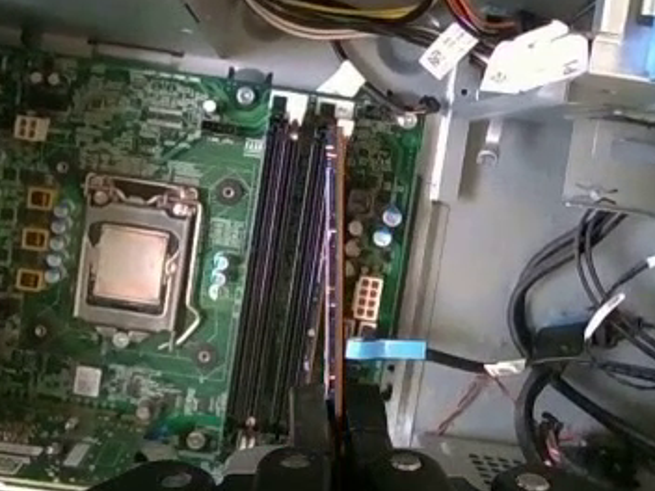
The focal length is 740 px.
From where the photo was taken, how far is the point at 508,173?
349 millimetres

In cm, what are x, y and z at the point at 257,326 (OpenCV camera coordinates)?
(-3.1, 3.5, 32.8)

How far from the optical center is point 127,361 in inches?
13.15

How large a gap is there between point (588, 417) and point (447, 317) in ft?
0.25

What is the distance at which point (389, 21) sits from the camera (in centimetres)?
32.0

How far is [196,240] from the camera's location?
0.33 metres

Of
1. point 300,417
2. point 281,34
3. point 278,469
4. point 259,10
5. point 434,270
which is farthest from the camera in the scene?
point 434,270

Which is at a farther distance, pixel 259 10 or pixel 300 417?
pixel 259 10

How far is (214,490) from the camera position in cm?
11.2

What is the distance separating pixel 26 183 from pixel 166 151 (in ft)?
0.21

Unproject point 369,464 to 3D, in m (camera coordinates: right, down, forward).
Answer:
(0.007, 0.036, 0.124)

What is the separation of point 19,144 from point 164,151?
65mm

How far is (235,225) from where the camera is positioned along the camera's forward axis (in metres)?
0.33

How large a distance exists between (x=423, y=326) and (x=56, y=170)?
0.604ft

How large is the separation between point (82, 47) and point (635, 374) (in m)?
0.27

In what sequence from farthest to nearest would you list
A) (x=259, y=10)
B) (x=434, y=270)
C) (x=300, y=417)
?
1. (x=434, y=270)
2. (x=259, y=10)
3. (x=300, y=417)

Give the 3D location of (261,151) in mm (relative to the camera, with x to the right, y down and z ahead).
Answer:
(-30, -42, 325)

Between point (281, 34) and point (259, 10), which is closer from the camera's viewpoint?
point (259, 10)

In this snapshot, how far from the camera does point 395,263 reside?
33.6 centimetres

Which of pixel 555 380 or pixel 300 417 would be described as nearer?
pixel 300 417

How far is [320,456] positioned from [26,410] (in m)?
0.24

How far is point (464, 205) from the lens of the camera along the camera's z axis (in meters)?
0.35

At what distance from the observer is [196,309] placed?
331mm
